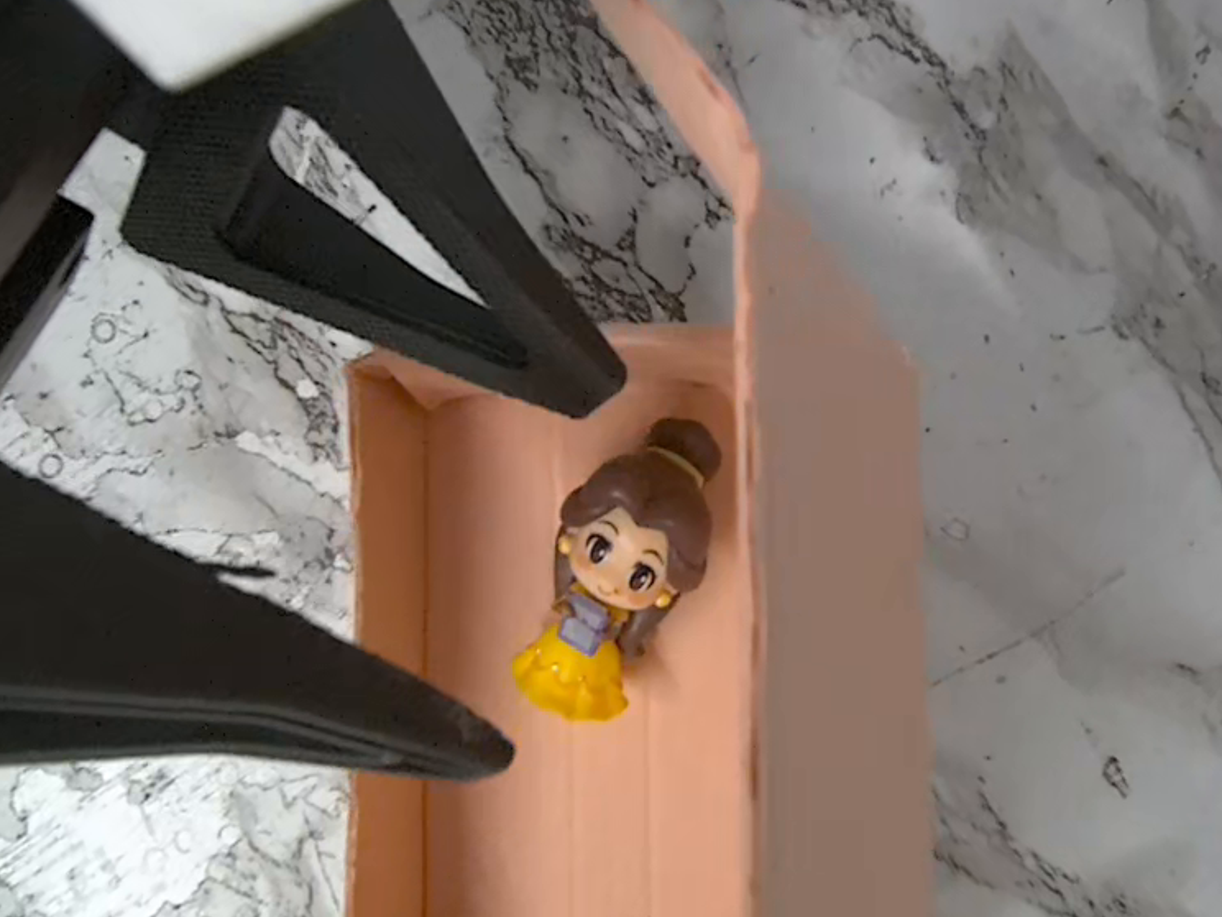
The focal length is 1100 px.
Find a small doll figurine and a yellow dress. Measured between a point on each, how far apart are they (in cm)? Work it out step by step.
Small doll figurine: pixel (631, 557), depth ≈ 21.9 cm
Yellow dress: pixel (575, 681), depth ≈ 22.5 cm
Difference across the image ≈ 2.7 cm
Depth difference = 22.5 − 21.9 = 0.6 cm
Distance = √(difference across the image² + depth difference²) = √(2.7² + 0.6²) = 2.8 cm
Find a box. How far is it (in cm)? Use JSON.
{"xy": [674, 832], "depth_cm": 24.1}
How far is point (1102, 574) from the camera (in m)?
0.262
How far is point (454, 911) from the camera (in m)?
0.243
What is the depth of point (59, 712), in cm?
11.7
